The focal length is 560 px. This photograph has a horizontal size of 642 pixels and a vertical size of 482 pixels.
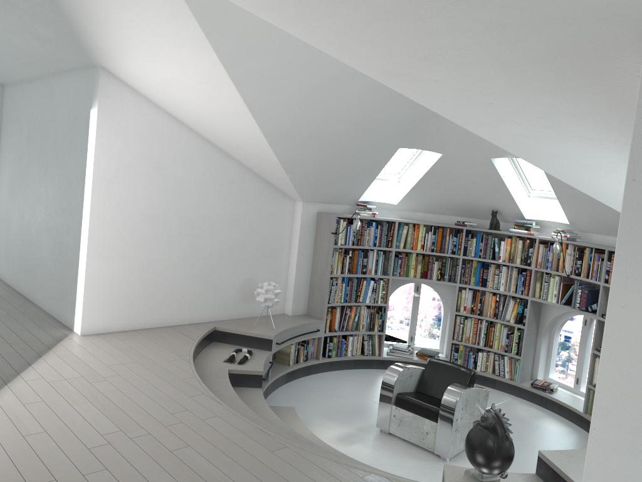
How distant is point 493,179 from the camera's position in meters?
6.78

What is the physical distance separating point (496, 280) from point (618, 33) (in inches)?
211

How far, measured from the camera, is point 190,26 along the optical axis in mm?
3769

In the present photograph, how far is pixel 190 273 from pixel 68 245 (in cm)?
128

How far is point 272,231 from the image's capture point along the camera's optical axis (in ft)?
22.8

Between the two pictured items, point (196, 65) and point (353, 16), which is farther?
point (196, 65)

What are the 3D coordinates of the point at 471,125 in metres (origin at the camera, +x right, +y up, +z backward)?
(0.95, 0.62, -3.51)

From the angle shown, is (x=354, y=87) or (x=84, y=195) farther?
(x=84, y=195)

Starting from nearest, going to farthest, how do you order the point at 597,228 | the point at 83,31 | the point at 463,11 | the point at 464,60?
the point at 463,11 < the point at 464,60 < the point at 83,31 < the point at 597,228

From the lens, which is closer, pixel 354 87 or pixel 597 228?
pixel 354 87

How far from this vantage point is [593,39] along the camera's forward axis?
7.82 feet

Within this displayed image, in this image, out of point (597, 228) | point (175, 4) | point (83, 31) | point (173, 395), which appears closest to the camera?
point (175, 4)

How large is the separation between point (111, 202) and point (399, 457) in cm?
368

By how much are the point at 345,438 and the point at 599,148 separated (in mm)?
3602

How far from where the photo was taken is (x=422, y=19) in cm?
272

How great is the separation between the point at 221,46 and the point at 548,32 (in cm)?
233

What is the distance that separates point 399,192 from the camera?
298 inches

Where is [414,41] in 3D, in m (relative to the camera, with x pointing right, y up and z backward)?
(0.49, 0.96, -2.91)

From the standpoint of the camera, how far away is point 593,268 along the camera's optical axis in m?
6.32

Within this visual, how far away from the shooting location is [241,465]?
3313 millimetres

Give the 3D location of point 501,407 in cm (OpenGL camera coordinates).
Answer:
(215, -218, -663)

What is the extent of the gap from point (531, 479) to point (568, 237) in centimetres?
350

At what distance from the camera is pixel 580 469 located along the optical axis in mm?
3736
